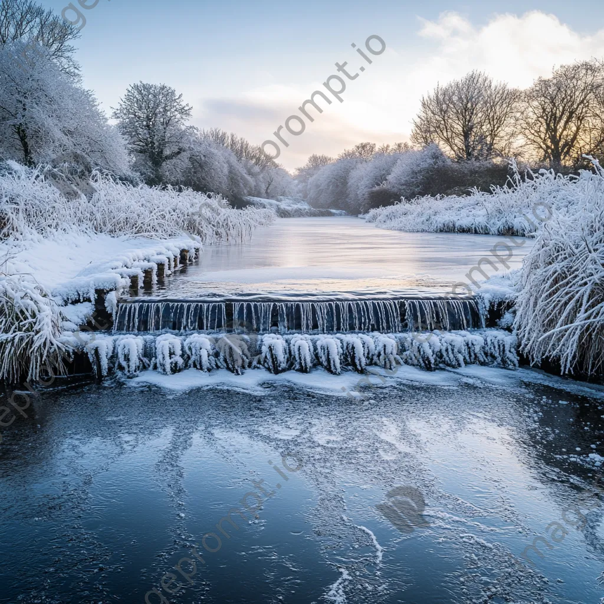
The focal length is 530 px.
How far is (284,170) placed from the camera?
63.4 m

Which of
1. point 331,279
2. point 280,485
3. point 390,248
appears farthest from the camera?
point 390,248

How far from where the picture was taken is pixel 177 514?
2689 mm

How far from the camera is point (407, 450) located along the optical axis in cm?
341

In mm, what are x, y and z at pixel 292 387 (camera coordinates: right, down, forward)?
(-84, 738, 4543)

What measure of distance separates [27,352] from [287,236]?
12.2 metres

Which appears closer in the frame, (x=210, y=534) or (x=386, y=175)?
(x=210, y=534)

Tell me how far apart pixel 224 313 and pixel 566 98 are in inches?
1284

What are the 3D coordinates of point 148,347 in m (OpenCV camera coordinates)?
(-1.43, 0.42, 4.92)

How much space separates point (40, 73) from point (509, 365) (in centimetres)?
1925

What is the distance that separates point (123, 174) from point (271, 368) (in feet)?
65.1

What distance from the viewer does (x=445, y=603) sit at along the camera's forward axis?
6.79 ft

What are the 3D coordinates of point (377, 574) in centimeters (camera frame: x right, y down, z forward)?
(32, 115, 224)

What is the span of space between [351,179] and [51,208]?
145ft

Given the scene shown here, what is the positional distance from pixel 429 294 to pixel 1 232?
5.42 m

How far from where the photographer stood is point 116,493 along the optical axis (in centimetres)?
289

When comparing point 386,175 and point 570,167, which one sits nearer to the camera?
point 570,167

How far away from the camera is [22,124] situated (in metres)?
18.5

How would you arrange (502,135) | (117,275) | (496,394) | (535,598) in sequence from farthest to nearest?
(502,135), (117,275), (496,394), (535,598)

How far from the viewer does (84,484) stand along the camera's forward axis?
298 centimetres

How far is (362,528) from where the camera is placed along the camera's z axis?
101 inches

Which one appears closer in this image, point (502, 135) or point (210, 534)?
point (210, 534)

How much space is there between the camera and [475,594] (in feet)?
6.94
